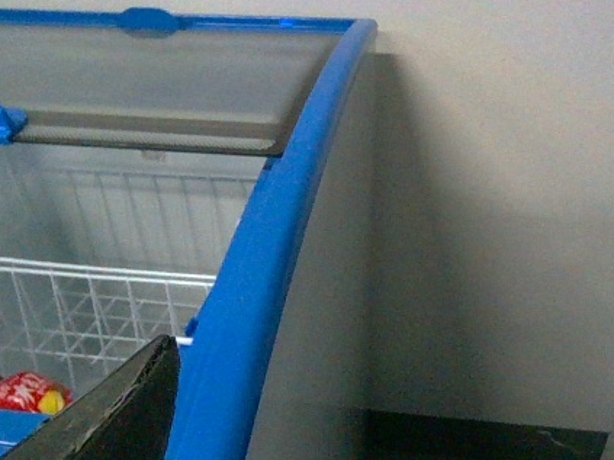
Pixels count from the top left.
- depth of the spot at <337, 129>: 18in.
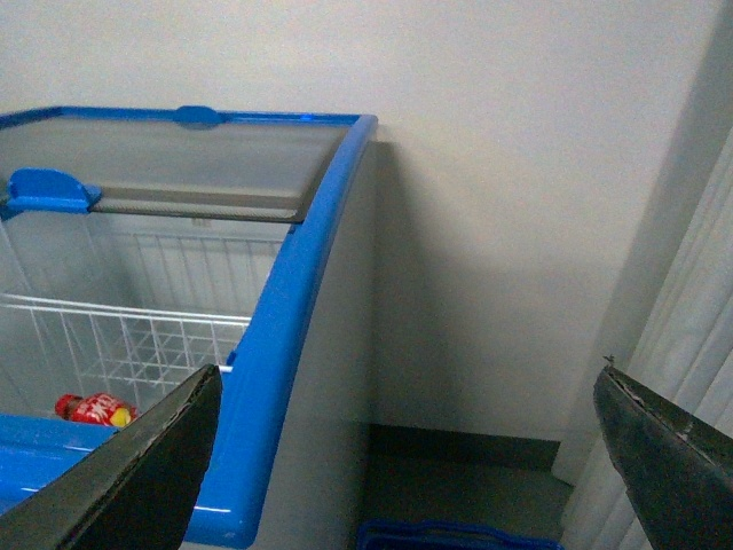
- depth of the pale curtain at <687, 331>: 22in.
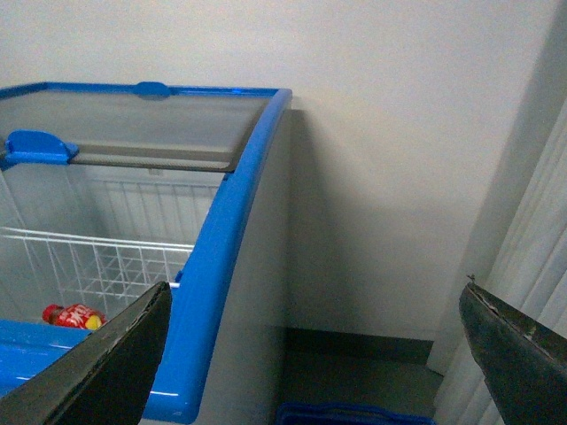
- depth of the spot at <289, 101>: 26in.
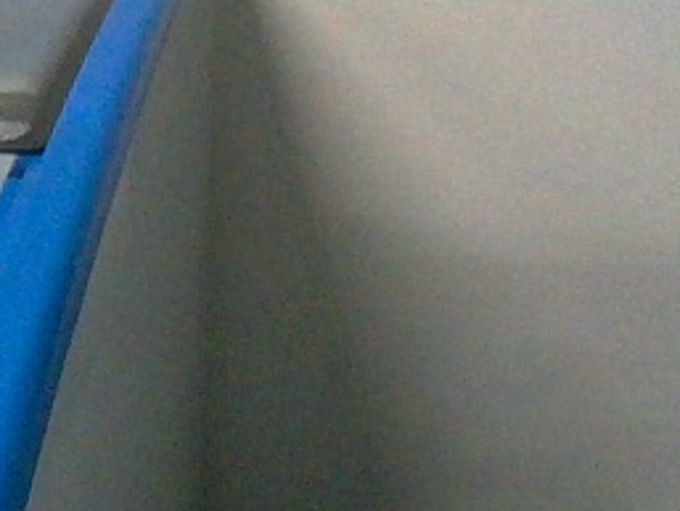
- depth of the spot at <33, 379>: 11in.
